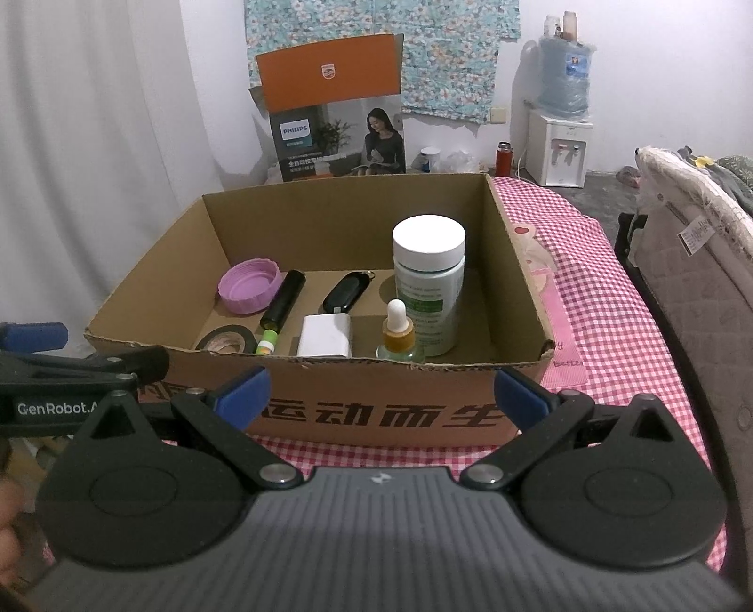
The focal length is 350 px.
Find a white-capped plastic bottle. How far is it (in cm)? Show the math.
Location: (429, 287)
Edge pixels: (395, 286), (462, 286)
Apparent span = 462 − 395 = 67 px
Real span ≈ 4.6 cm
Depth = focal length × real span / apparent span = 350 × 4.6 / 67 = 24.0 cm
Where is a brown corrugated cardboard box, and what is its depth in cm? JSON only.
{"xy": [400, 414], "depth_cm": 18.8}
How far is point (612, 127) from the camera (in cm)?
148.0
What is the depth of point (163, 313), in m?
0.279
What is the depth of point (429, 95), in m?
1.575
